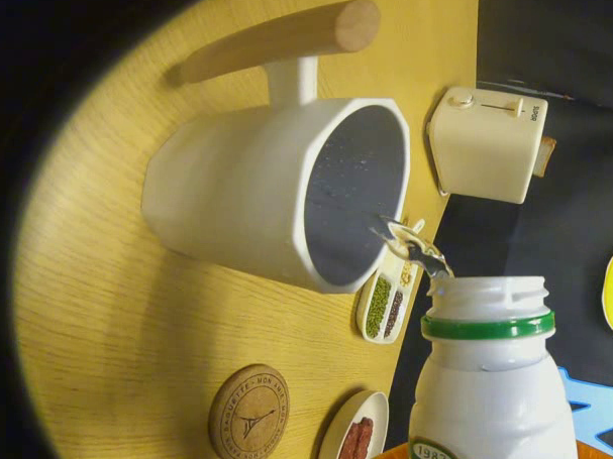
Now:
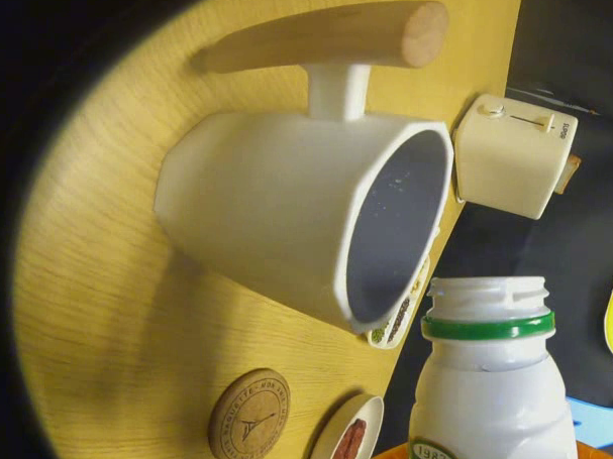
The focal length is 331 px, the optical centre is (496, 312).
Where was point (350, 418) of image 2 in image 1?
[353, 415]
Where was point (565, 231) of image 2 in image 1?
[552, 215]
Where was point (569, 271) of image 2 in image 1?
[561, 255]
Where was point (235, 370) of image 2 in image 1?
[231, 366]
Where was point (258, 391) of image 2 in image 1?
[254, 387]
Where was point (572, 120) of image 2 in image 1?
[541, 102]
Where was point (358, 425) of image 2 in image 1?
[364, 423]
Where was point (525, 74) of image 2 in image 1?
[494, 66]
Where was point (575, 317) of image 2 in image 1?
[572, 298]
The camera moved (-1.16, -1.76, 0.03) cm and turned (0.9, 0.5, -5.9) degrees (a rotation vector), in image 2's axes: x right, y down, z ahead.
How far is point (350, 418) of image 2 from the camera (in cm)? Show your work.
Same point in image 1: (353, 415)
Lens distortion: too large to triangulate
Estimated depth: about 31.7 cm
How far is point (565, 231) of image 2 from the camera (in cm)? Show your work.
Same point in image 1: (552, 215)
Lens distortion: too large to triangulate
Estimated depth: about 73.2 cm
